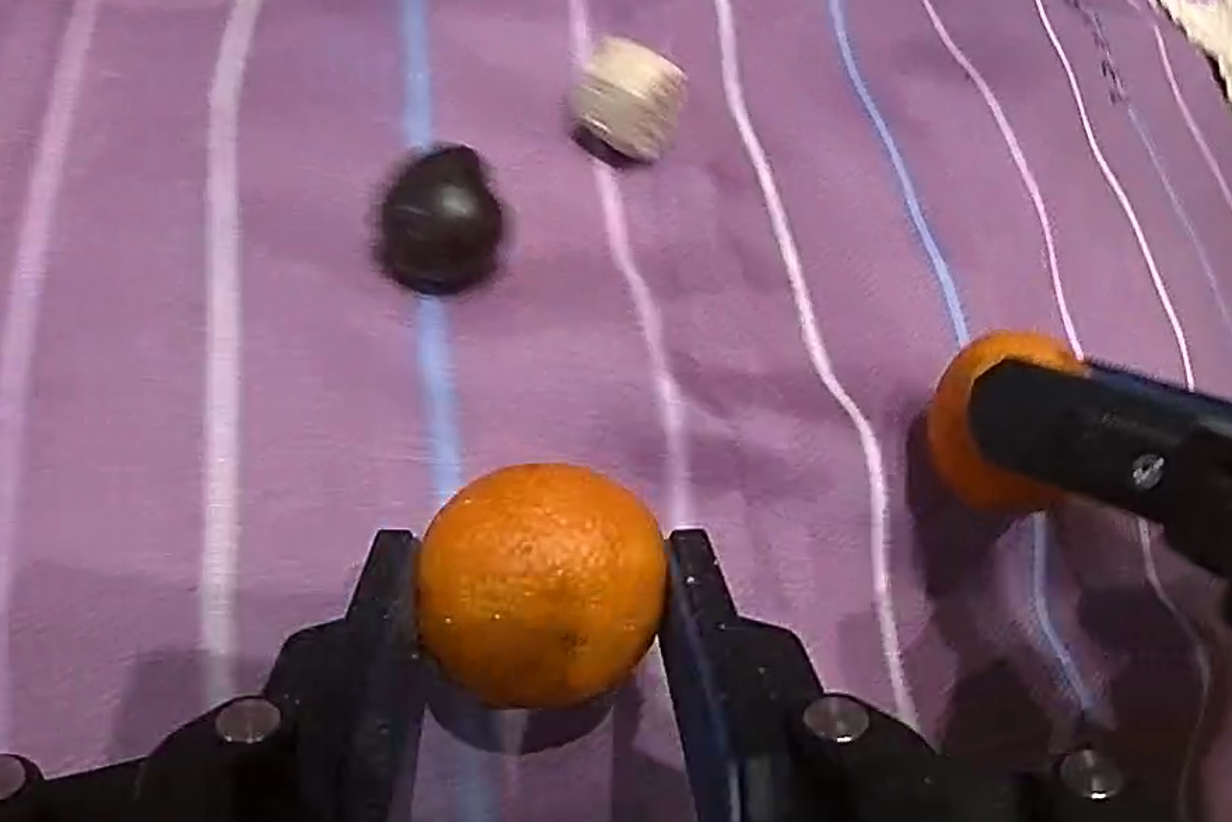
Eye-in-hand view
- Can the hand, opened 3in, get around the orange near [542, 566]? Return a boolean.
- true
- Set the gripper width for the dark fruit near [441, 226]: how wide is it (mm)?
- 24mm or so.
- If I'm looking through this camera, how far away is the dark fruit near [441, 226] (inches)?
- Close to 6.4in.
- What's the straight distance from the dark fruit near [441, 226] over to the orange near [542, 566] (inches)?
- Straight line: 3.1in.
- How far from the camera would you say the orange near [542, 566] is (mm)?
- It's 103mm away.
